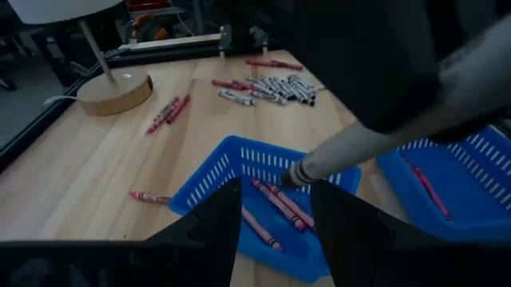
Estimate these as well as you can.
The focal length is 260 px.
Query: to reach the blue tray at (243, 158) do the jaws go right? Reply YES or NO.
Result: NO
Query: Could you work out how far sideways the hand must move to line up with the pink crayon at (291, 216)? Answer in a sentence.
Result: The side-to-side move that centers the gripper on the pink crayon at (291, 216) is 2.5 centimeters right.
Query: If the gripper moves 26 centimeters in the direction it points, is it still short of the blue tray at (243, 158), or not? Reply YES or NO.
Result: NO
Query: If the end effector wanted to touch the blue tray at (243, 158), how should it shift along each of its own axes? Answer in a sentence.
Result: Using the gripper's own axes, the move from the fingertips to the blue tray at (243, 158) is 2.7 centimeters left, 6.5 centimeters down and 19.0 centimeters forward.
